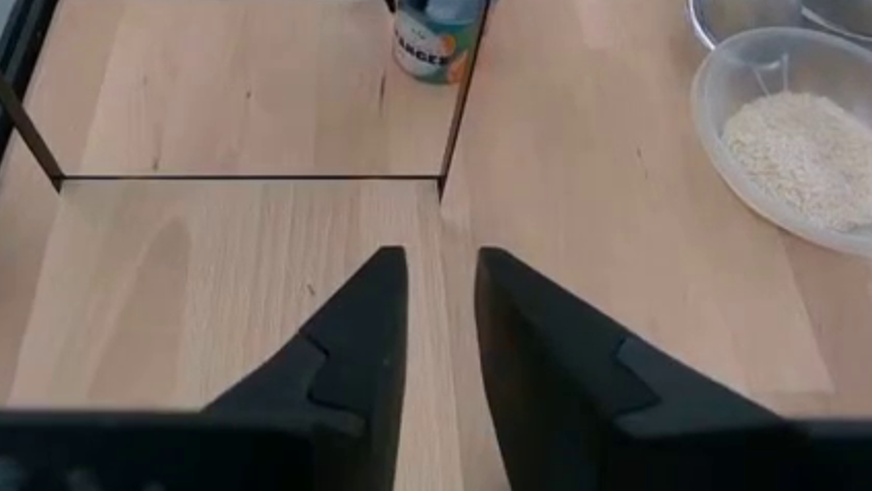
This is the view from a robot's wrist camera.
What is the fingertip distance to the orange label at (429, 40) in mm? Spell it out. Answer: three hundred twenty-nine millimetres
